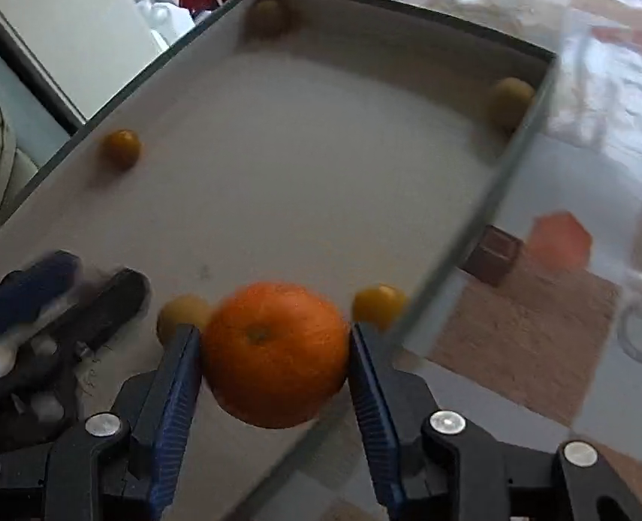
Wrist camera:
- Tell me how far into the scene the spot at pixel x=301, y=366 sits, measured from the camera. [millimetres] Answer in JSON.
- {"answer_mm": 101}
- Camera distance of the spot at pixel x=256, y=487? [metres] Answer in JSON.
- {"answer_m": 0.129}
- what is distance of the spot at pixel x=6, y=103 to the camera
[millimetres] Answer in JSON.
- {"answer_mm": 722}
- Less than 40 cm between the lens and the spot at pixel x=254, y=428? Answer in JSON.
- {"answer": true}
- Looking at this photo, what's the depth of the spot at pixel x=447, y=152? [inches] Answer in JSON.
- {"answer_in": 8.3}
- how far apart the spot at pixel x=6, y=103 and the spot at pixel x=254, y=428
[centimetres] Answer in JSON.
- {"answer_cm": 89.1}
